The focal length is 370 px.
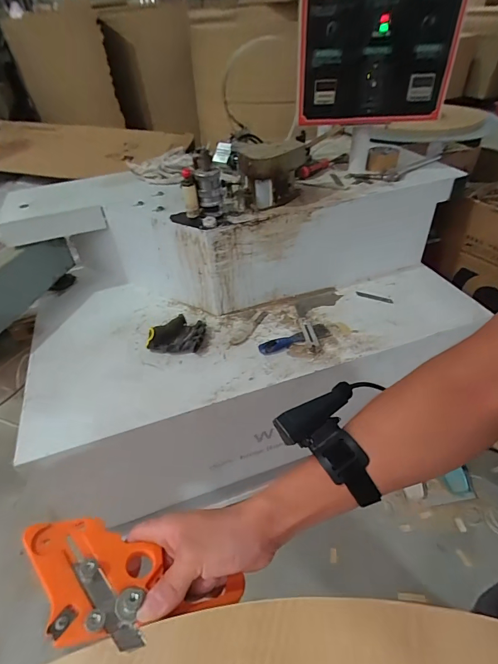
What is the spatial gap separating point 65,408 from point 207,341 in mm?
334

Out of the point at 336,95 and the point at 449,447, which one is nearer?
the point at 449,447

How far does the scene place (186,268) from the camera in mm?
903

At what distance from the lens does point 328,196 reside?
0.880 m

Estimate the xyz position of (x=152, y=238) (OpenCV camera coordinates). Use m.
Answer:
(-0.239, -0.232, 0.919)

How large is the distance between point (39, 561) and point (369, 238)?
929 millimetres

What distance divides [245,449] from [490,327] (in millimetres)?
694

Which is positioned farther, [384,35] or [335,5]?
[384,35]

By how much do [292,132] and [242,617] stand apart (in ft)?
3.570

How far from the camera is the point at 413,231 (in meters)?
0.999

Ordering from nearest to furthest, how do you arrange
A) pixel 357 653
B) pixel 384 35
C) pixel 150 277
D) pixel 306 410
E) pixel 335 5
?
pixel 357 653, pixel 306 410, pixel 335 5, pixel 384 35, pixel 150 277

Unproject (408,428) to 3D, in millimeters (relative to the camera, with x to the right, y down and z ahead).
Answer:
(130, 79, 304)

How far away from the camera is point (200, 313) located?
0.962m

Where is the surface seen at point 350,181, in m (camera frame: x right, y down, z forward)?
(0.259, -0.385, 0.955)

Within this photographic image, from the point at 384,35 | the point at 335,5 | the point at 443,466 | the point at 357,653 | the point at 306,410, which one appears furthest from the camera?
the point at 384,35

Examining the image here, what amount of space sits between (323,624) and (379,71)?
0.985m

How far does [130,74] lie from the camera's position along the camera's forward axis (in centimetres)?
201.1

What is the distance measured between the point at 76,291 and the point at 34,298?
0.131 m

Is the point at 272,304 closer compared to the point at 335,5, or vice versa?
the point at 335,5

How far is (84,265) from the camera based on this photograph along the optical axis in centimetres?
115.1

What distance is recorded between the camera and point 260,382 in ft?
2.593

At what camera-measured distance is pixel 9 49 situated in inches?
82.75

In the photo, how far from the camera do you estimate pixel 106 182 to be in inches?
40.75
